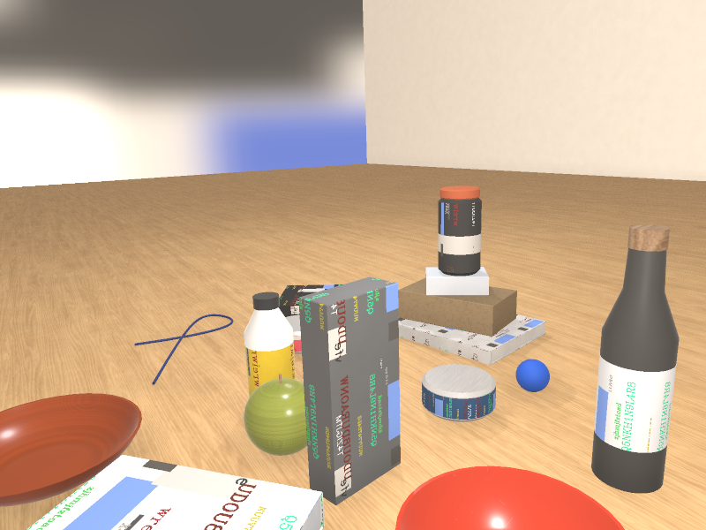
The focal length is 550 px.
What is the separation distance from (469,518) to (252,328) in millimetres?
304

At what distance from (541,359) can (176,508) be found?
0.52m

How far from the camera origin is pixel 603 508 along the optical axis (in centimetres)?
39.4

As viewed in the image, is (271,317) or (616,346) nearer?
(616,346)

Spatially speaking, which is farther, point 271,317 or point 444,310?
point 444,310

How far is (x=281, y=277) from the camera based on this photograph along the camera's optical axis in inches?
49.37

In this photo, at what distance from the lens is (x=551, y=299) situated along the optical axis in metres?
1.03

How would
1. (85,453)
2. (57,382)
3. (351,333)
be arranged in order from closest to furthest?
(351,333), (85,453), (57,382)

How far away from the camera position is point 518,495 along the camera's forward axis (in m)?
0.44

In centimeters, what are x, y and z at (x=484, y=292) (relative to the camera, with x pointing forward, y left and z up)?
(83.7, -20.2, -4.3)

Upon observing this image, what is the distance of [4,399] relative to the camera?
2.295 ft

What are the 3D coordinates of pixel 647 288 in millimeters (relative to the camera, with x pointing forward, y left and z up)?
(452, -243, -19)

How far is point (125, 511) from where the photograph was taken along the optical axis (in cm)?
42.9

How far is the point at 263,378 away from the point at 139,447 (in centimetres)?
14.6

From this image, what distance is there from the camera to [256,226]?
1.98 metres

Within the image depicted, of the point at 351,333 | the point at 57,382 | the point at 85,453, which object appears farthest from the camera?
the point at 57,382

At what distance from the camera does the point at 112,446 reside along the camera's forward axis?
56.6 centimetres

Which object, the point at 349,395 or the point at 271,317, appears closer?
the point at 349,395

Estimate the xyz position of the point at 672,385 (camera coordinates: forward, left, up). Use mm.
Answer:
(464, -270, -102)

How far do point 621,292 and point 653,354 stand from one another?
0.06 m

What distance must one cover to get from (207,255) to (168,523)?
1155mm

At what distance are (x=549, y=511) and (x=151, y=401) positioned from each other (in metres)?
0.48

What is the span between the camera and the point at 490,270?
1253 mm
